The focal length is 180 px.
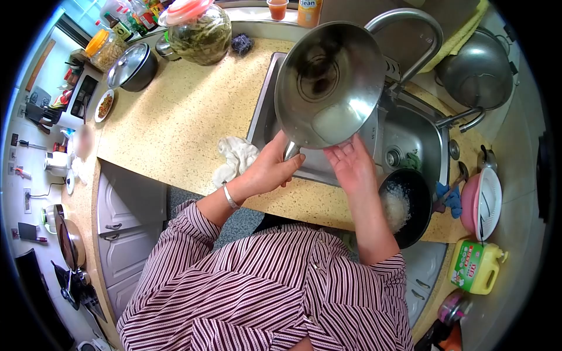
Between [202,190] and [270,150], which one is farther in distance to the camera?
[202,190]

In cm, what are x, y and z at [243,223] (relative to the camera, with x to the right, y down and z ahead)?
(-23.5, 33.3, 124.8)

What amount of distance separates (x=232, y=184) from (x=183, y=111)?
0.371 meters

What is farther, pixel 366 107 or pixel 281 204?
pixel 281 204

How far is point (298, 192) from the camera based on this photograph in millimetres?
477

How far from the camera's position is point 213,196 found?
1.057ft

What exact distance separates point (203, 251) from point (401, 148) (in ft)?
2.678

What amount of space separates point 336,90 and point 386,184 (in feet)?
1.031

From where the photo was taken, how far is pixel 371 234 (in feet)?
0.961

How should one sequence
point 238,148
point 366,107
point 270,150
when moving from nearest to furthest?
point 270,150, point 366,107, point 238,148

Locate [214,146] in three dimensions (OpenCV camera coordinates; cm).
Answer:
(-17.8, -8.6, 49.4)

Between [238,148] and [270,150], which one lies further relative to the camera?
[238,148]

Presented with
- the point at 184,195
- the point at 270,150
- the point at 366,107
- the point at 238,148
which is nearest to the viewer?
the point at 270,150

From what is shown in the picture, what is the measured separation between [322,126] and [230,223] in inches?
41.92

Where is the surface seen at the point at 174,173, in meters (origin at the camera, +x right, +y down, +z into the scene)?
(-0.312, -0.009, 0.493)

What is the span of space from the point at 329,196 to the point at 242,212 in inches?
34.94

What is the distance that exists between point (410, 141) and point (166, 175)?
0.963 metres

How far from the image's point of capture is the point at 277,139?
309mm

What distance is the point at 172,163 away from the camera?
0.497 m

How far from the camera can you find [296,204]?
18.72 inches

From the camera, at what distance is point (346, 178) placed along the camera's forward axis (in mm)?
351

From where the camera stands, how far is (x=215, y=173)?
1.560 ft

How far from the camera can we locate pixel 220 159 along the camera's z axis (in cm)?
49.1
